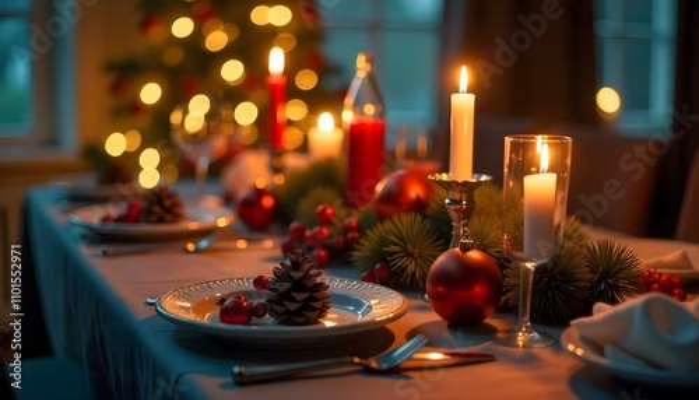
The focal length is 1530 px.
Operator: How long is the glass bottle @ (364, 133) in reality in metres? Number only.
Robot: 0.2
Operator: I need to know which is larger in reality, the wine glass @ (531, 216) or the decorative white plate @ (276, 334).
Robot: decorative white plate
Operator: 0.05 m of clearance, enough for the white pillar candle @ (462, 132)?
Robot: Yes
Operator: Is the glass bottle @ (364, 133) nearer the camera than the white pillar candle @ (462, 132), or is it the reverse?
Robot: white pillar candle
